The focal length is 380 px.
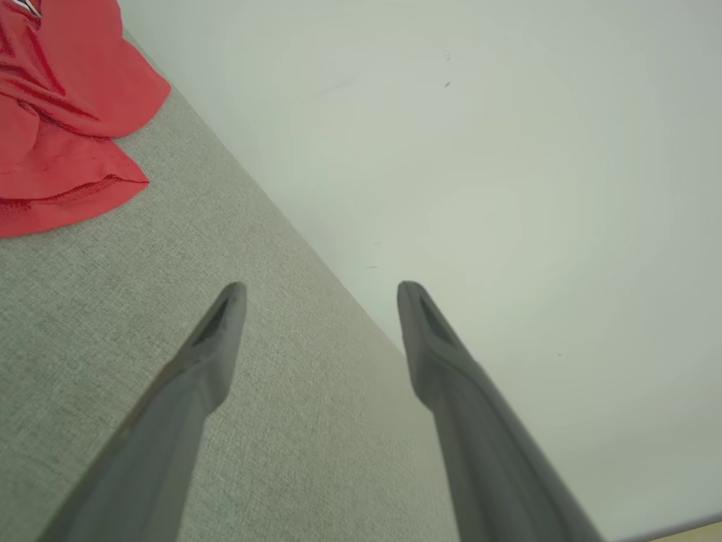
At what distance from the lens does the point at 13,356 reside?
0.439 ft

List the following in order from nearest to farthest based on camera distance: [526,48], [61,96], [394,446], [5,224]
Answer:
[5,224] < [61,96] < [394,446] < [526,48]

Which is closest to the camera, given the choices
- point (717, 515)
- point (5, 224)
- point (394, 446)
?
point (5, 224)

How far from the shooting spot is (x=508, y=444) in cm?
6.6

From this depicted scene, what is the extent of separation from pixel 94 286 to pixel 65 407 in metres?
0.06

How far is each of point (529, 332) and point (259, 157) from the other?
0.60 meters

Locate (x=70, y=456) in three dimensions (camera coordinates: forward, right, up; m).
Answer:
(0.135, -0.117, -0.075)

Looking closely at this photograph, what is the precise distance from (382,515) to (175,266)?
0.817 ft

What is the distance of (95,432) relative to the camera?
0.484 feet

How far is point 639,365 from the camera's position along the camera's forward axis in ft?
2.73

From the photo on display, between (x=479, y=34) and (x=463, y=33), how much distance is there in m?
0.02

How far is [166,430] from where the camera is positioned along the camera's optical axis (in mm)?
61

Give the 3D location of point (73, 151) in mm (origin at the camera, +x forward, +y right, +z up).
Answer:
(195, -160, 68)

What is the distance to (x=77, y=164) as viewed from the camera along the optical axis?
19.2cm

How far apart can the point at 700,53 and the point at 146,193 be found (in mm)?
702

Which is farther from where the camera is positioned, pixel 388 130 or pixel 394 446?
pixel 388 130

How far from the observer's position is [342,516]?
255 millimetres

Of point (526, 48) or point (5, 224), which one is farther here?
point (526, 48)

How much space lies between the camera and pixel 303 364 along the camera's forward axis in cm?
30.5

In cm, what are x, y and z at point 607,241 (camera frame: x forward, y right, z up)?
(68.1, 41.5, 4.9)

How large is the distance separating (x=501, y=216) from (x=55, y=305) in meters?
0.62

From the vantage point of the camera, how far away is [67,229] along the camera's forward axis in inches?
7.01

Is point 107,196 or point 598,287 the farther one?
point 598,287
